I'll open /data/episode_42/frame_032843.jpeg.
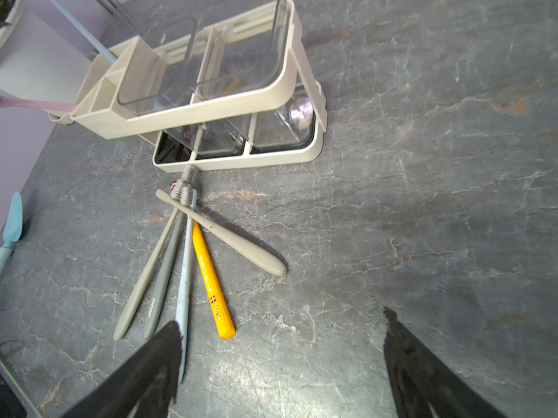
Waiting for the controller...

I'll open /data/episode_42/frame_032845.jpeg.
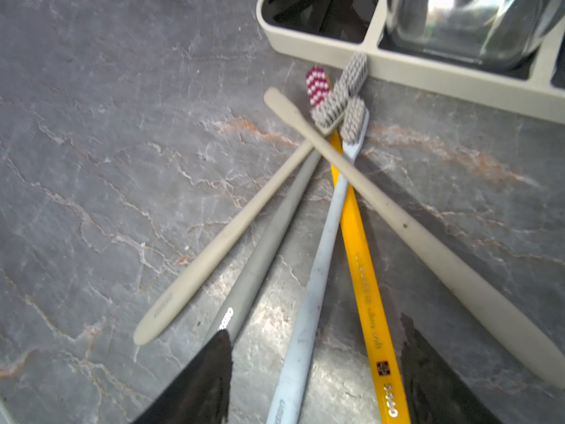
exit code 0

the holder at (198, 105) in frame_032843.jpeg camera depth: 178 millimetres
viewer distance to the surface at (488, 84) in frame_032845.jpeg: 107 millimetres
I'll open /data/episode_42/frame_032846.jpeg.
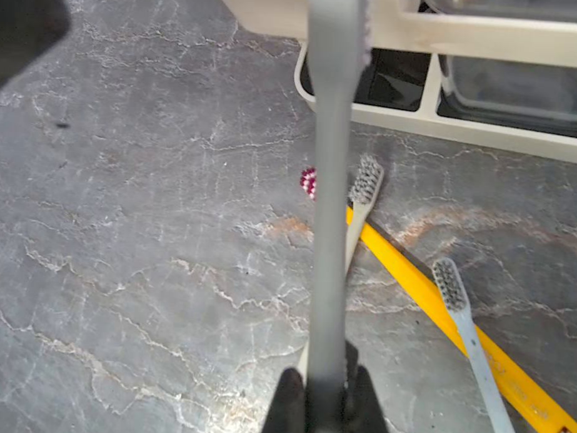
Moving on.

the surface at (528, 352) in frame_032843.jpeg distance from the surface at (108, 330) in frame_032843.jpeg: 388 millimetres
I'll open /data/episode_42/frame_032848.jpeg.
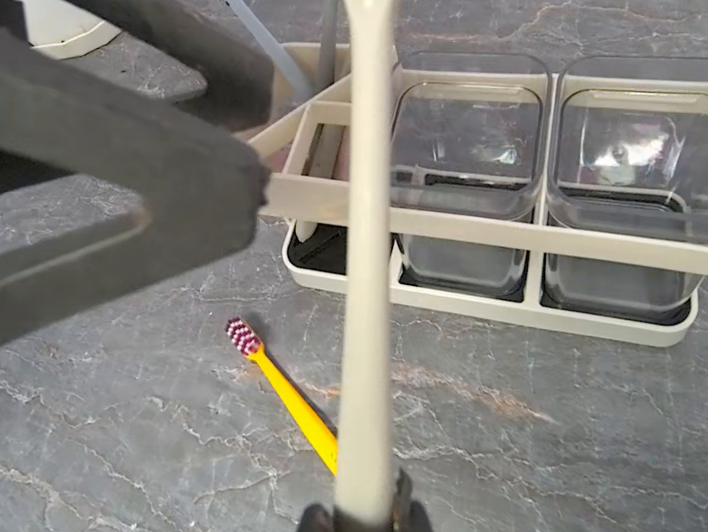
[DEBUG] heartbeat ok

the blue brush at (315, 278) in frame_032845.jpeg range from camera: 133 millimetres
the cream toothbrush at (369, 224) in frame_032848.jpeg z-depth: 98 millimetres
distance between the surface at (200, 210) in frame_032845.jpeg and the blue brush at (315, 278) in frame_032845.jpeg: 86 millimetres
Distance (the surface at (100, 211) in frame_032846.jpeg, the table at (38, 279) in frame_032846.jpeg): 57 millimetres
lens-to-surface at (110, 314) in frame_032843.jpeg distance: 293 millimetres
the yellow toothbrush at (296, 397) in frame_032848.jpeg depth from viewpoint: 318 millimetres
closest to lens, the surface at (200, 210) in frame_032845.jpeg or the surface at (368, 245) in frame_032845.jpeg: the surface at (368, 245) in frame_032845.jpeg
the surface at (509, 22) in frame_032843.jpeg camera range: 198 millimetres
